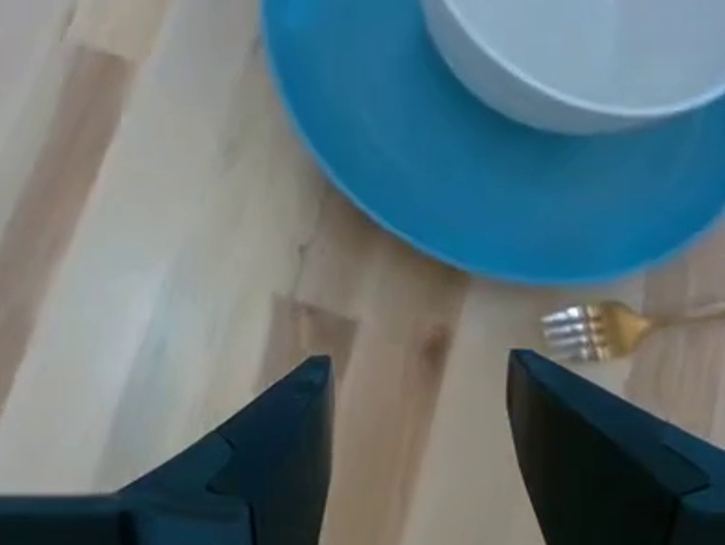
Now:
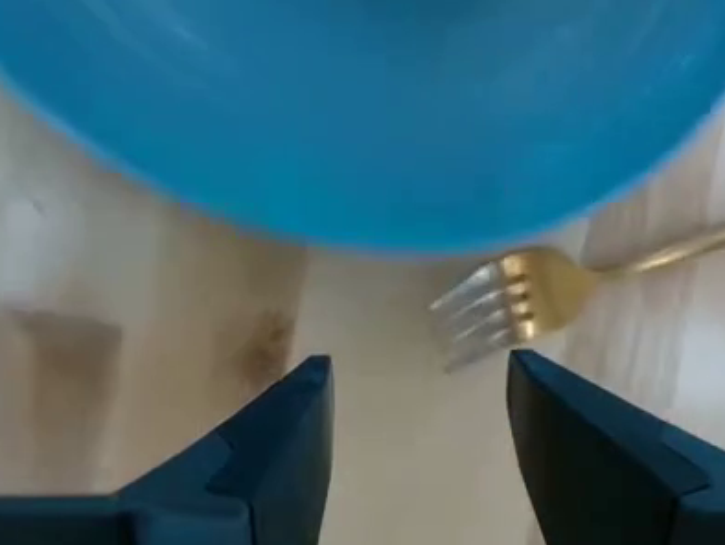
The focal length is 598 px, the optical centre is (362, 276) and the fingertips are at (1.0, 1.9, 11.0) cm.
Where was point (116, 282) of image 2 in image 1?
[358, 295]
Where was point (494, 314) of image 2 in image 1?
[580, 340]
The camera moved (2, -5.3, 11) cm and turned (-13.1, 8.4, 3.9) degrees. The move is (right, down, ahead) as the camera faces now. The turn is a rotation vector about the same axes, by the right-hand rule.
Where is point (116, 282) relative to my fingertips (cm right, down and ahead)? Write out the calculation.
In image 1: (358, 295)
Lens distortion: small
With the camera's turn undone = (358, 295) rotated by (13.1, -8.4, -3.9) degrees = (265, 159)
Disparity in x = 265 - 116 = 149 px
Pixels from centre = 265 - 362 = -97 px
Depth = (focal length * move right - pixels from centre * move ahead) / disparity = (598 * 2 - (-97) * 11) / 149 = (1196 - (-1067)) / 149 = 2263 / 149 = 15.2 cm
Right of the camera = (x - centre x) * depth / focal length = (116 - 362) * 15.2 / 598 = -6.3 cm
Down from the camera = (y - centre y) * depth / focal length = (282 - 276) * 15.2 / 598 = 0.2 cm
Offset = (right, down, depth) - fingertips = (-6.3, 0.2, 15.2) - (1.0, 1.9, 11.0) = (-7.3, -1.7, 4.2) cm
Between the fingers? no
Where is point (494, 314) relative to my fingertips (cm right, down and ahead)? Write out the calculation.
In image 1: (580, 340)
Lens distortion: small
With the camera's turn undone = (580, 340) rotated by (13.1, -8.4, -3.9) degrees = (485, 191)
Disparity in y = 191 - 314 = -123 px
Pixels from centre = 191 - 276 = -85 px
Depth = (focal length * move down - pixels from centre * move ahead) / disparity = (598 * (-5.3) - (-85) * 11) / (-123) = (-3169.4 - (-935)) / (-123) = -2234.4 / (-123) = 18.2 cm
Right of the camera = (x - centre x) * depth / focal length = (494 - 362) * 18.2 / 598 = 4.0 cm
Down from the camera = (y - centre y) * depth / focal length = (314 - 276) * 18.2 / 598 = 1.2 cm
Offset = (right, down, depth) - fingertips = (4.0, 1.2, 18.2) - (1.0, 1.9, 11.0) = (3.0, -0.7, 7.2) cm
Between the fingers? no
